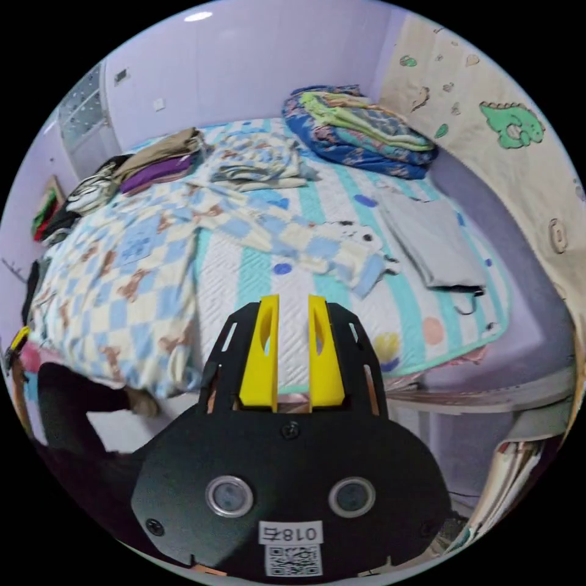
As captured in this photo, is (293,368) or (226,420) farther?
(293,368)

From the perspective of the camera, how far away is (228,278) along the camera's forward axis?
0.300 metres

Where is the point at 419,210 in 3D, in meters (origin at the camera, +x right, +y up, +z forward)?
(0.396, 0.277, 0.417)

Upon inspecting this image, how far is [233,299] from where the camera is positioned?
28.3 centimetres

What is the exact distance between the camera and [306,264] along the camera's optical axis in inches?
12.98

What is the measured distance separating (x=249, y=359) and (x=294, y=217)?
15.29 inches

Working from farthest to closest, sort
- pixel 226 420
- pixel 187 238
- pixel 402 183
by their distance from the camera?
pixel 402 183, pixel 187 238, pixel 226 420

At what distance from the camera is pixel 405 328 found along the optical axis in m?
0.287

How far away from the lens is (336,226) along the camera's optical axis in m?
0.396

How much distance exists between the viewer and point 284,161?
0.413 meters

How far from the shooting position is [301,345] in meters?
0.265

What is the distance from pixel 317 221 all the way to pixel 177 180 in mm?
540

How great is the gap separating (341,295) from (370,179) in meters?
0.548

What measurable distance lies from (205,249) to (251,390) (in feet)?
1.112

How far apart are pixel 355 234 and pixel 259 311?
0.379 metres

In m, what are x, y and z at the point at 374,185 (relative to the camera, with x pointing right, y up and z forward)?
(0.292, 0.413, 0.509)

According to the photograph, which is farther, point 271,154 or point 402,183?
point 402,183

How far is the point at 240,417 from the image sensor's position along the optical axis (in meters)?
0.047

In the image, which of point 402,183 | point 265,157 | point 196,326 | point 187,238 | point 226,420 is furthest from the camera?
point 402,183

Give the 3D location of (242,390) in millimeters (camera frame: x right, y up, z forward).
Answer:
(-21, -37, 61)

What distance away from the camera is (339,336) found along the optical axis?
85 mm

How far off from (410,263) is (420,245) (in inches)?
2.13

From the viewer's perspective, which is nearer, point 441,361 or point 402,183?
point 441,361
